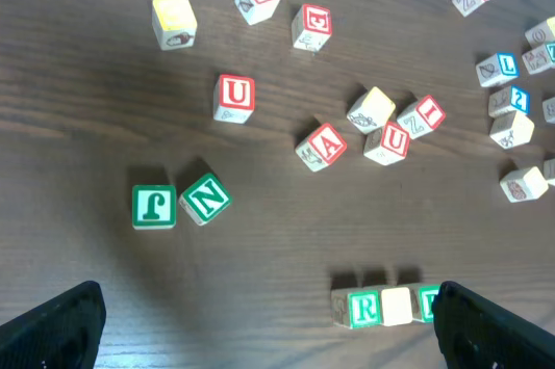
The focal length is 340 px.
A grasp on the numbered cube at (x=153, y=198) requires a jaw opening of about 1 in.
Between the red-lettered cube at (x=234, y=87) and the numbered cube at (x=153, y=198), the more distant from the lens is the red-lettered cube.
